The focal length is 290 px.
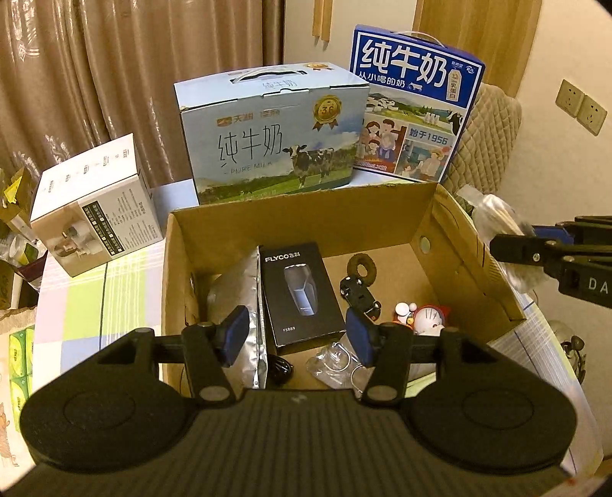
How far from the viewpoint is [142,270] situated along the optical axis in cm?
37.5

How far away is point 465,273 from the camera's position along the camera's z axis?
11.98 inches

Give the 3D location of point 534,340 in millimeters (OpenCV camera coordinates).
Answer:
(376, 156, 319)

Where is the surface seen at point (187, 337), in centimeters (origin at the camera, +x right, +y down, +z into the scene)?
(-3.7, 3.2, 8.7)

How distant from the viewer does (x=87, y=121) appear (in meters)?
0.913

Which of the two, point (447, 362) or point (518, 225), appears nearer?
point (447, 362)

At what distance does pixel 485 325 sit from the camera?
268 millimetres

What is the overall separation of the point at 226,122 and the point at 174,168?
1157 mm

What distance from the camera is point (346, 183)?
51.2cm

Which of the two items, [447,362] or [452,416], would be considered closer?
[452,416]

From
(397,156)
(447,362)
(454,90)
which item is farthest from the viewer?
(397,156)

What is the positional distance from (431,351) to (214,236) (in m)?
0.276

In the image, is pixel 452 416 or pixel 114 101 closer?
pixel 452 416

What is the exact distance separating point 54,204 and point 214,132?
0.242m

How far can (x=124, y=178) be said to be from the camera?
1.011 feet

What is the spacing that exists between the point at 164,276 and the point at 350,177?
0.405 m

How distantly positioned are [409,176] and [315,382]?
0.426 metres

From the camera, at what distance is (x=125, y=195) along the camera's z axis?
0.320 m

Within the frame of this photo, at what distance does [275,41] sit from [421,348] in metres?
1.275

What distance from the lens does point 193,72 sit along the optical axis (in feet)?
3.356

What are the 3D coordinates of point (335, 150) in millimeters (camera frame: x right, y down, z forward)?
(59, -147, 439)

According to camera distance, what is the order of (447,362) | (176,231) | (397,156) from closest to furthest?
(447,362) → (176,231) → (397,156)

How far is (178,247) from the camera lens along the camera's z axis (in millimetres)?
272
